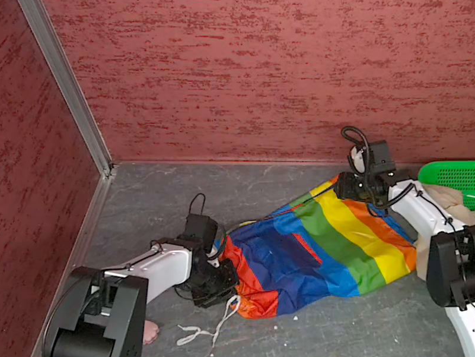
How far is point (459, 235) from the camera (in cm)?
72.5
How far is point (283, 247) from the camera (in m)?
1.020
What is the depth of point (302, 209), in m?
1.119
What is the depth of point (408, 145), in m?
1.223
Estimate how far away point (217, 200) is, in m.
1.162
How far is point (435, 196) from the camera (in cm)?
94.7
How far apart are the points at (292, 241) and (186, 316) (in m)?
0.303
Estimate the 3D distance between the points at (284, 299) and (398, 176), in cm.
35.2
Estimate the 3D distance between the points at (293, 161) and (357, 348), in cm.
59.4
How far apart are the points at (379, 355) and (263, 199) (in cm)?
50.1
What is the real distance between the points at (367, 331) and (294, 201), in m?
0.392
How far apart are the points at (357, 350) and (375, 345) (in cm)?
4.0
